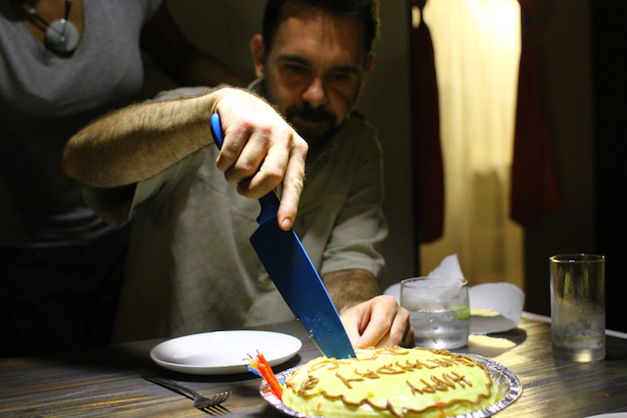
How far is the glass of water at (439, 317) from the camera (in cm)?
95.1
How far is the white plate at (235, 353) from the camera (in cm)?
95.7
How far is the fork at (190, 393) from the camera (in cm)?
75.0
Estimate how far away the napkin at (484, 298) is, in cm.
108.8
